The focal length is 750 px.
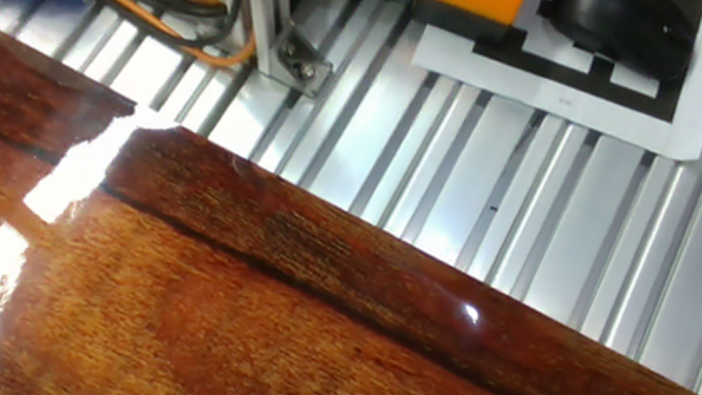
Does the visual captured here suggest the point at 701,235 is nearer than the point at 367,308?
No

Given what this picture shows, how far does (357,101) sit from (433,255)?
125 millimetres

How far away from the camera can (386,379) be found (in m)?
0.466

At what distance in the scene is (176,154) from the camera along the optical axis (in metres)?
0.514

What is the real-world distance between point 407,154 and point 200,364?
7.80 inches

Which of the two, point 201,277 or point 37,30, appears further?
point 37,30

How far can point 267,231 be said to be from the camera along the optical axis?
49.7cm

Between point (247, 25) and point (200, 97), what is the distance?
0.222ft

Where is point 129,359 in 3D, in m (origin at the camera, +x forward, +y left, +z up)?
(0.462, 0.137, -0.100)

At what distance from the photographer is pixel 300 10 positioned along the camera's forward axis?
22.32 inches

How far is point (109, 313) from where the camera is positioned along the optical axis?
0.472 m

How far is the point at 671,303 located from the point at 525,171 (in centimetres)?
12.7

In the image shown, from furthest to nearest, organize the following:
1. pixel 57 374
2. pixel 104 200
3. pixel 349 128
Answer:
pixel 349 128 > pixel 104 200 > pixel 57 374

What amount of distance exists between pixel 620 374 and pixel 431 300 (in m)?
0.125

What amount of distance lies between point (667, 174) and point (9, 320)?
44.6 cm

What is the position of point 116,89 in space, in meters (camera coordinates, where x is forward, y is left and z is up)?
(0.533, 0.165, 0.076)

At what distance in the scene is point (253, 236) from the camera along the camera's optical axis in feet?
1.625

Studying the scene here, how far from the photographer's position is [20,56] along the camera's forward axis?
536mm

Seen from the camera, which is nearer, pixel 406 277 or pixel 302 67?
pixel 406 277

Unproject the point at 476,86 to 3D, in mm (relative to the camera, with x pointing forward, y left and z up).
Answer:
(549, -90, 80)

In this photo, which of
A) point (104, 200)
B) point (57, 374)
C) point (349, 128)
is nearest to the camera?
point (57, 374)

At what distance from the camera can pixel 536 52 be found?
561 millimetres

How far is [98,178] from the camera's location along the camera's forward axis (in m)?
0.505
